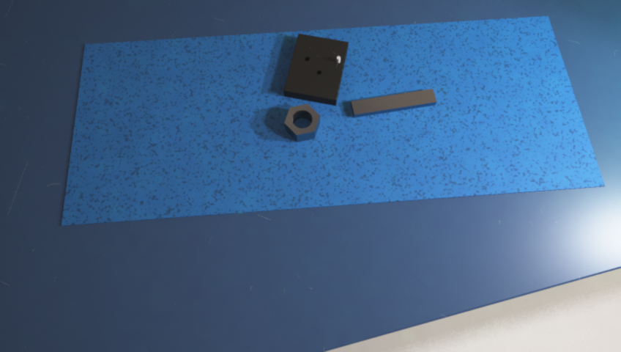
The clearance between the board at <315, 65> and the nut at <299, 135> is 16mm.
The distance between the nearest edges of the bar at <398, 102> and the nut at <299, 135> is 43mm.
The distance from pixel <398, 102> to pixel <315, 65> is 116mm.
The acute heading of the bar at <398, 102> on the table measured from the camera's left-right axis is 10°.
